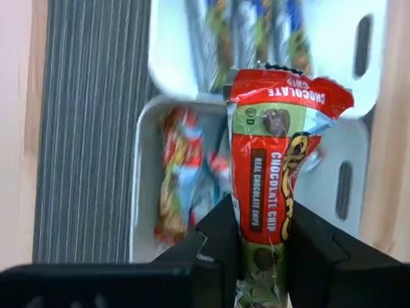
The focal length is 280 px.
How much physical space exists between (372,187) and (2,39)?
411mm

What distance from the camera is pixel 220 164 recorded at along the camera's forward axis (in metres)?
0.224

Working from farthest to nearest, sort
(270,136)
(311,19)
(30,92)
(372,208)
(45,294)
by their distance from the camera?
(372,208), (311,19), (30,92), (270,136), (45,294)

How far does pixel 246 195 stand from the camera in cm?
7.5

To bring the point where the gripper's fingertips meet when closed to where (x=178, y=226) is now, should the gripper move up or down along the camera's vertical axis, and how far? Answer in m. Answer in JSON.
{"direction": "down", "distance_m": 0.045}

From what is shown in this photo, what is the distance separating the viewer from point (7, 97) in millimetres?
242

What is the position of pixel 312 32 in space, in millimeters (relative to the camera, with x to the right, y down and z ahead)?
(118, -133, 292)

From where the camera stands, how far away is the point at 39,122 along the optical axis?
249 millimetres

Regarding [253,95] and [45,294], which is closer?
[45,294]

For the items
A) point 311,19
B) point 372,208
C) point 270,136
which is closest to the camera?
point 270,136

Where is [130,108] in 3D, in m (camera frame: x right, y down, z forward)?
(-0.068, -0.042, 0.263)

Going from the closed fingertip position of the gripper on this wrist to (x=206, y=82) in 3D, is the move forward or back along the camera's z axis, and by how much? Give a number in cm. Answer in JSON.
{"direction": "forward", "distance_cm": 14.8}

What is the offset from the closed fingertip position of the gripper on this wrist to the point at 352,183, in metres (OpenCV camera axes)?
(0.118, 0.008, 0.138)

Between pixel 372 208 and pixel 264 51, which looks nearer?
pixel 264 51

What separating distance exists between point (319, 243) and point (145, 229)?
0.222 meters

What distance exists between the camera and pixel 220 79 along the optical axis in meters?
0.247

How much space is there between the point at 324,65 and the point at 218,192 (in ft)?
0.596

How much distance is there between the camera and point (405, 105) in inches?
13.22

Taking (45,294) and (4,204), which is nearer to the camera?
(45,294)

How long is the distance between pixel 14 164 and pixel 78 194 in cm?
5.5

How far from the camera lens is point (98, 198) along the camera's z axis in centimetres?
26.4

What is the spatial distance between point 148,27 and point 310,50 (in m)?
0.164

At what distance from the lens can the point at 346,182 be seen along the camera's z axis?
9.92 inches

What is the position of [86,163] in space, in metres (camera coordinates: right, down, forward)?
(-0.105, 0.009, 0.259)

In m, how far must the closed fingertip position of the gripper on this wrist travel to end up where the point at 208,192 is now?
0.154

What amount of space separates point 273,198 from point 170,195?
170 mm

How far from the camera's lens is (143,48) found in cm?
26.1
